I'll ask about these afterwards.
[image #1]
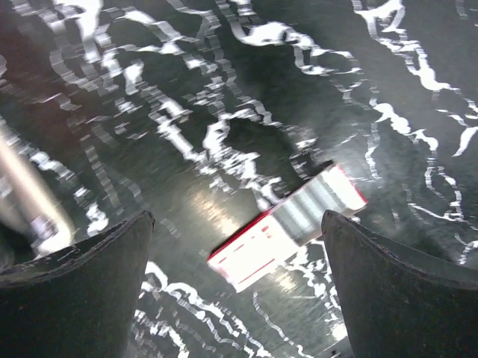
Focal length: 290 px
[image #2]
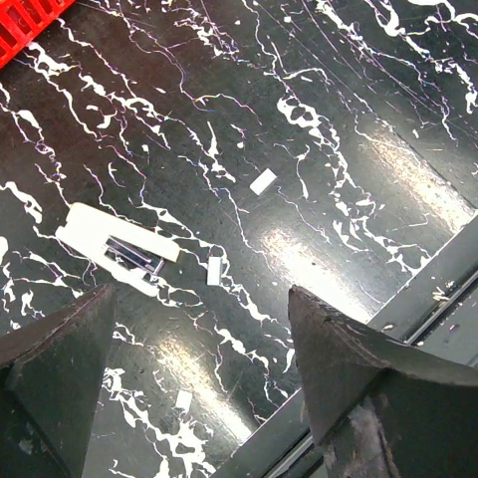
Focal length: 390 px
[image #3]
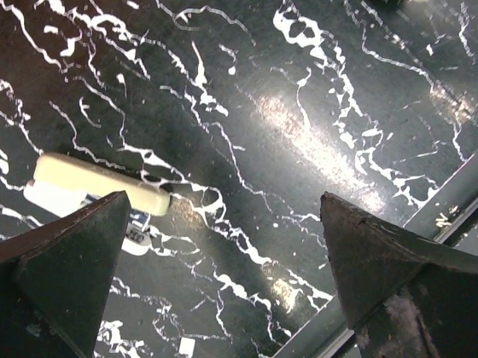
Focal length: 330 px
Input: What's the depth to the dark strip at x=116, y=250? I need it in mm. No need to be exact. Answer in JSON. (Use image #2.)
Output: {"estimate_mm": 345}
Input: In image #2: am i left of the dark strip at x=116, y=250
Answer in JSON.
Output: {"estimate": false}
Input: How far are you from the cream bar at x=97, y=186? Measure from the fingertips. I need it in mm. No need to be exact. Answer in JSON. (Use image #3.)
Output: {"estimate_mm": 135}
